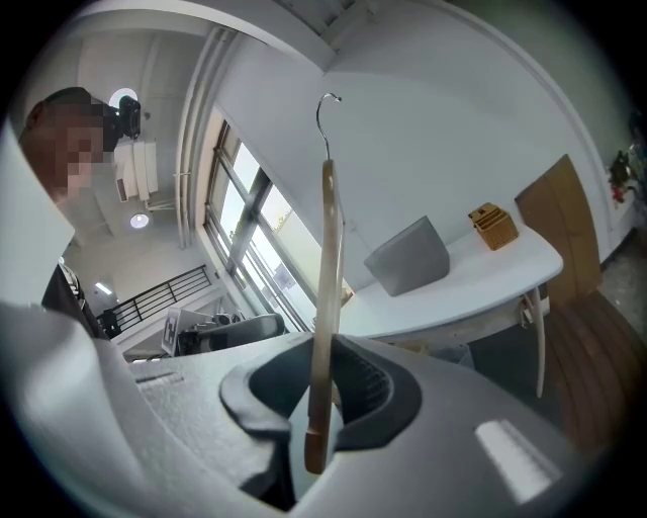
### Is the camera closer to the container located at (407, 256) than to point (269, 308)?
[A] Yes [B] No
[A]

